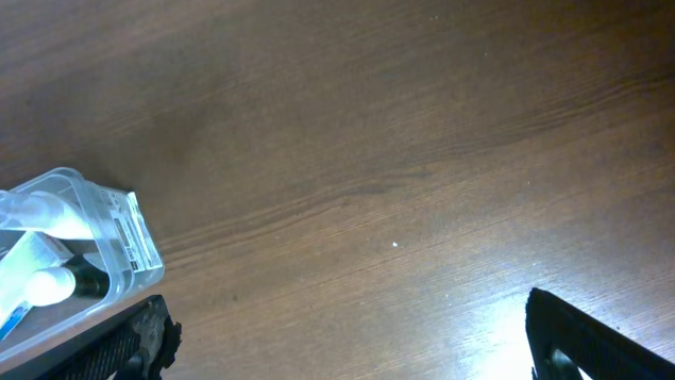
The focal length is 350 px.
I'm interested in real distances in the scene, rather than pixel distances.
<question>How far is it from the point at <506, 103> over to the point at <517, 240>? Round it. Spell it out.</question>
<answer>Sixteen centimetres</answer>
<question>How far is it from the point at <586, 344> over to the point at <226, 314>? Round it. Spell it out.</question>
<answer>Thirty-eight centimetres</answer>
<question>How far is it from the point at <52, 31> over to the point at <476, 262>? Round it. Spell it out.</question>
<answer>Fifty-nine centimetres</answer>
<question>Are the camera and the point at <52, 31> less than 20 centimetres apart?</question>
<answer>No</answer>
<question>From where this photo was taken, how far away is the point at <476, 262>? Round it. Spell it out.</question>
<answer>Thirty-eight centimetres</answer>
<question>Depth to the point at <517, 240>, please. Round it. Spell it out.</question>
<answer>Thirty-eight centimetres</answer>
